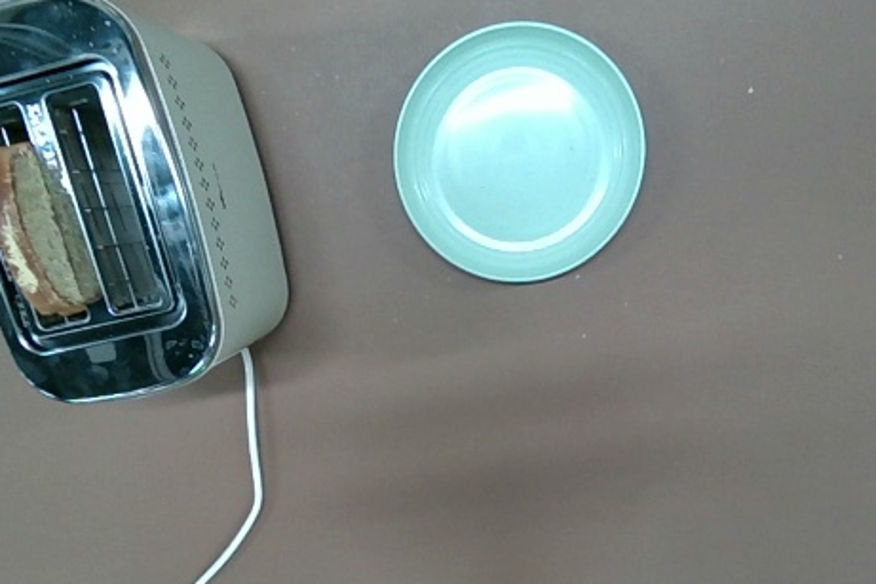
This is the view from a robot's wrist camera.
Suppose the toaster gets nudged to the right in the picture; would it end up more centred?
Yes.
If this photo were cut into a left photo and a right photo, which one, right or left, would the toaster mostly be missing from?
Right.
